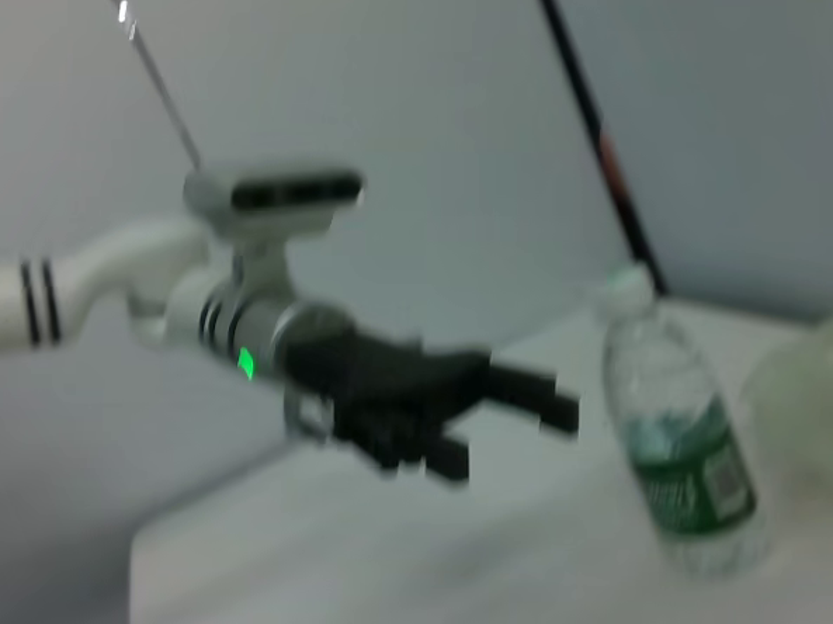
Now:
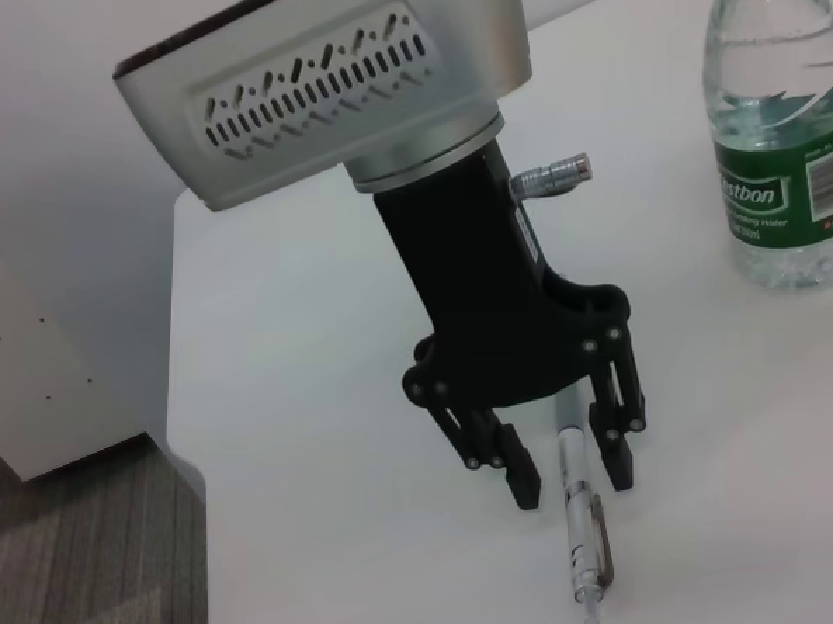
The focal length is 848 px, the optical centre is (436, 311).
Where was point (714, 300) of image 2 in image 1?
[656, 594]
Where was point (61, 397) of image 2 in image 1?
out of view
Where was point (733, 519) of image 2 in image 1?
out of view
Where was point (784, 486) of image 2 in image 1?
out of view
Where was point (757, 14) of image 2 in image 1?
[638, 357]
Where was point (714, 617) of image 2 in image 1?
out of view
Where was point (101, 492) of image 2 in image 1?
out of view
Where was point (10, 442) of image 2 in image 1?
out of view
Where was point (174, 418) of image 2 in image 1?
out of view
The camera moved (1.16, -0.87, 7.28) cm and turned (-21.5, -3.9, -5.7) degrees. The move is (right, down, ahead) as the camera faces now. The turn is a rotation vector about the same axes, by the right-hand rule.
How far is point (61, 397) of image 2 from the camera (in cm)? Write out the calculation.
In image 1: out of view, so can't triangulate
Estimated depth ≈ 168.3 cm
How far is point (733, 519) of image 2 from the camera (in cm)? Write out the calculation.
In image 1: out of view, so can't triangulate
Estimated depth ≈ 33.1 cm
